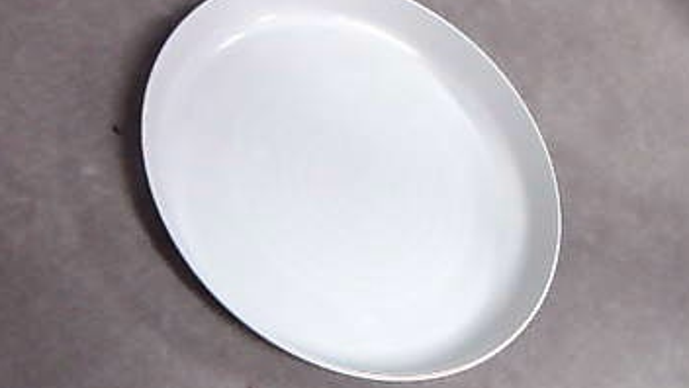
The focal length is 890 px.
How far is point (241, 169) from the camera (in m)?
0.357
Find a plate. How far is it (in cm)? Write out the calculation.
Pixel: (353, 177)
Opposite edges: (190, 15), (514, 339)
Span in pixels = sqrt((514 - 190)**2 + (339 - 15)**2) = 458 px
Real span ~ 18.7 cm
Depth = focal length * real span / span in pixels = 890 * 18.7 / 458 = 36.3 cm
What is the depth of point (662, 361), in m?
0.441
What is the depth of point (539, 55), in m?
0.475
